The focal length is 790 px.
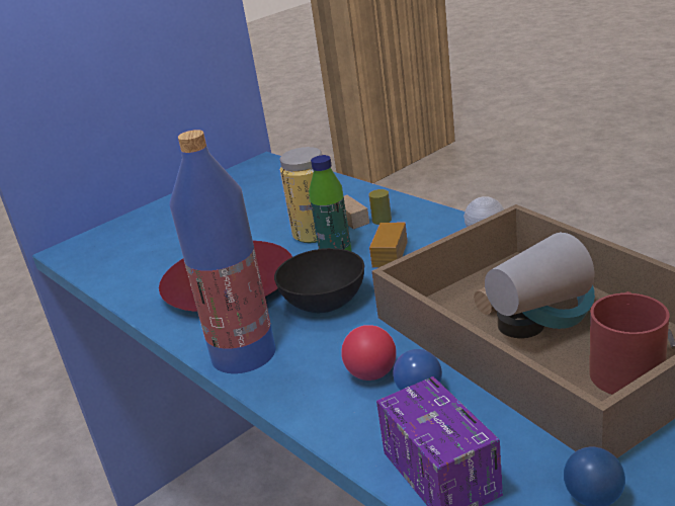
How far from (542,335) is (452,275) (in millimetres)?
175

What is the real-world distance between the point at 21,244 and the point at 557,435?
0.996 m

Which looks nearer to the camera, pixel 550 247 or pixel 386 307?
pixel 550 247

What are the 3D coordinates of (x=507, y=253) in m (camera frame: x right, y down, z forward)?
(0.250, 0.001, 1.175)

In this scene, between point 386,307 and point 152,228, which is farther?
point 152,228

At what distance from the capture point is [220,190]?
91.6 centimetres

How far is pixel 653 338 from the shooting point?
84.0 centimetres

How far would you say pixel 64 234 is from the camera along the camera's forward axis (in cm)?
145.1

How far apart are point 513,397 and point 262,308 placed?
0.328 meters

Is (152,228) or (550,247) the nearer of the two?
(550,247)

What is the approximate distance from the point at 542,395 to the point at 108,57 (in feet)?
3.249

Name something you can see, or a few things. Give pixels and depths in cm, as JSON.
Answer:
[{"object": "ball", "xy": [594, 477], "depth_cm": 72.6}, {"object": "bowl", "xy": [320, 278], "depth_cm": 117.6}, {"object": "box", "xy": [355, 213], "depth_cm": 132.0}, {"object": "cylinder", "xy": [380, 206], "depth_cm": 131.7}]

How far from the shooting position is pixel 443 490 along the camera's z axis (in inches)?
29.13

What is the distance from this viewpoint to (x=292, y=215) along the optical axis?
4.234 ft

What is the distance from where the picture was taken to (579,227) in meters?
2.556

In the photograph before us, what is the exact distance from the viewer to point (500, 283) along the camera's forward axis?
928mm

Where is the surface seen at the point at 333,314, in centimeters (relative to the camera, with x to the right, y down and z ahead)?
(-0.6, 8.6, 111.2)

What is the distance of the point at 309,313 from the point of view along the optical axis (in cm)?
112.3
